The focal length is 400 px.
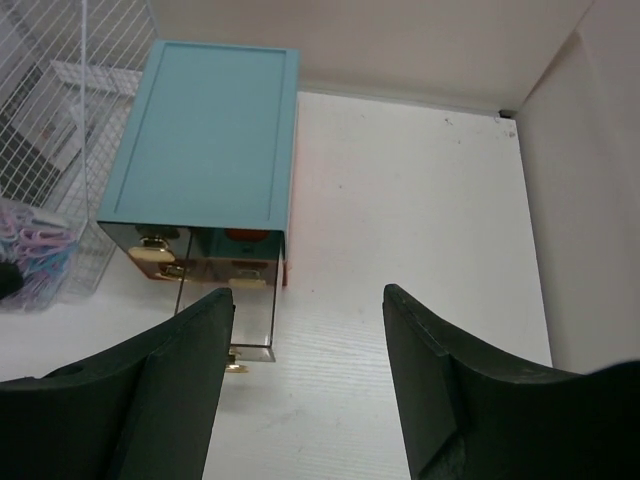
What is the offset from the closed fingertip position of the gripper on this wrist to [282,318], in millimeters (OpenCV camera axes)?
(-40, 68, 305)

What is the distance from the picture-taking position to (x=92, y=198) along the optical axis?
0.507 metres

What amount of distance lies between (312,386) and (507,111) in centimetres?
52.9

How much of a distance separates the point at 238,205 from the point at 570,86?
45.5 centimetres

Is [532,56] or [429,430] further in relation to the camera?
[532,56]

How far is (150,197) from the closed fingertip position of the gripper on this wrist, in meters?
0.252

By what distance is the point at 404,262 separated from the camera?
49.6 cm

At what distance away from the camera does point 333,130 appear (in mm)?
584

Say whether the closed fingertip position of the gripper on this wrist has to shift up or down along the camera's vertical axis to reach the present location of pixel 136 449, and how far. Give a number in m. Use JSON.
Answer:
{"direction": "down", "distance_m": 0.019}

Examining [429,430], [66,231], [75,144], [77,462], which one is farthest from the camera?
[75,144]

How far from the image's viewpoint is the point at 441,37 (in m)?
0.536

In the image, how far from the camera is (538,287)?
0.492 m

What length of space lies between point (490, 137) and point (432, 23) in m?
0.189

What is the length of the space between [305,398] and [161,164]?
0.905 feet

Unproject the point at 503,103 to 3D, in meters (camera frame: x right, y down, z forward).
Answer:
(0.292, -0.224, 0.631)

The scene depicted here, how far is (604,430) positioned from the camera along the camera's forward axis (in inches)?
1.47

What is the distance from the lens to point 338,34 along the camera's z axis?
55.0 centimetres

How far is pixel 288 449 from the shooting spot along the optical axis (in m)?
0.395

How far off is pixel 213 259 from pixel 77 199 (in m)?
0.244

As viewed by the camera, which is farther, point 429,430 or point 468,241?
point 468,241

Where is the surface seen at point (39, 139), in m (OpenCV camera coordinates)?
(-0.344, -0.126, 0.476)

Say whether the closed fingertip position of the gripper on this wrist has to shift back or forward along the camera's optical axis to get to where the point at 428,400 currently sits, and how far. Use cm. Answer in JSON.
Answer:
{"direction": "back", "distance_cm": 6.3}

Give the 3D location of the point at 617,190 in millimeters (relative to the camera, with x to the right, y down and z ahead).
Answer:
(305, -54, 403)

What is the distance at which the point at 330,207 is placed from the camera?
52.5cm

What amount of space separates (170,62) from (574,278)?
0.512 meters

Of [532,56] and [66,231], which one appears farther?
[532,56]

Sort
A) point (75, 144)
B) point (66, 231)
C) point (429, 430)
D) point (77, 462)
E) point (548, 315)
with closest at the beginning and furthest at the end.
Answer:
point (77, 462) < point (429, 430) < point (66, 231) < point (548, 315) < point (75, 144)
